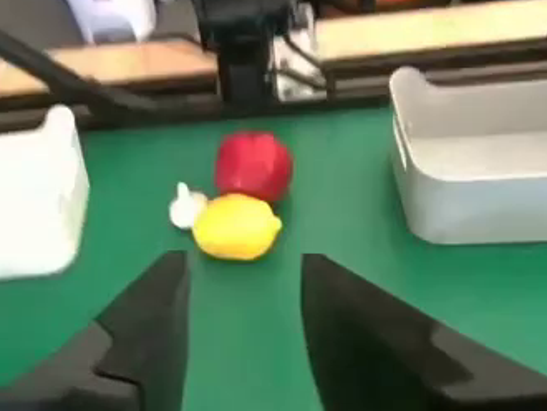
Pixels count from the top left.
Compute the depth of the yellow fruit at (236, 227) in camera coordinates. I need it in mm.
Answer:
Close to 419 millimetres.
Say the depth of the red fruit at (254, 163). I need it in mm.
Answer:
Its depth is about 443 millimetres.
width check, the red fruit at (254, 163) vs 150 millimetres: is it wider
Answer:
No.
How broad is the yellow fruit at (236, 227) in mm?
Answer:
roughly 59 millimetres
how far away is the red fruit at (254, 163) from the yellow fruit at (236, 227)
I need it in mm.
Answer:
Approximately 59 millimetres.
